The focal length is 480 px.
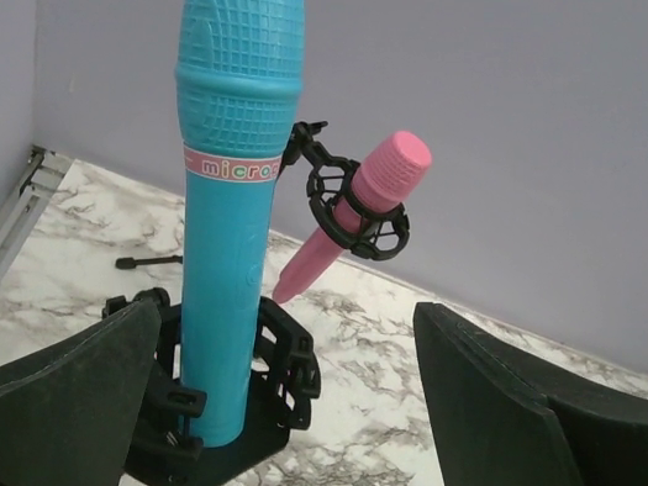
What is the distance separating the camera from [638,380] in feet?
3.08

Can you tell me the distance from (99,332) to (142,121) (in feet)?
1.71

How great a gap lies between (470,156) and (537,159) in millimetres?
79

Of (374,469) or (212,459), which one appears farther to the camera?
(374,469)

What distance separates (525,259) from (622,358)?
39.2cm

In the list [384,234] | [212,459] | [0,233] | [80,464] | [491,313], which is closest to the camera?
[80,464]

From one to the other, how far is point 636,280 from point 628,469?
2.689 feet

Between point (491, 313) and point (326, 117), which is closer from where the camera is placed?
point (326, 117)

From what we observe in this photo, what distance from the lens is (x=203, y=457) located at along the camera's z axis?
213mm

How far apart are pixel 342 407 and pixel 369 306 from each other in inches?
6.56

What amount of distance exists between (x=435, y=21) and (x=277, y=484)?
0.49 meters

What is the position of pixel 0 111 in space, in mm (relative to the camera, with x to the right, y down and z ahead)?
(-325, -132, 475)

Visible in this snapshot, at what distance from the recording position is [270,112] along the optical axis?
0.16 m

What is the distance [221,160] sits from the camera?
168 mm

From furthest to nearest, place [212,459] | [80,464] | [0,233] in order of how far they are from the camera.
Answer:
[0,233]
[212,459]
[80,464]

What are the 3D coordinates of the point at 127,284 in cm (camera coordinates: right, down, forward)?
(-22.7, 4.8, 55.1)

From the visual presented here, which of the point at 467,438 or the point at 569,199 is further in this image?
the point at 569,199

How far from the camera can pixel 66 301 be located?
506 millimetres

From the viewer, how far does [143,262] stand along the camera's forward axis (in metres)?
0.56

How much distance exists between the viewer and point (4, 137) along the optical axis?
508mm

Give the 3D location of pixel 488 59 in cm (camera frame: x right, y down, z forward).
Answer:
(16.5, -18.4, 49.2)

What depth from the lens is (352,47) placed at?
1.607 feet

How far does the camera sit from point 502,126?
0.55m
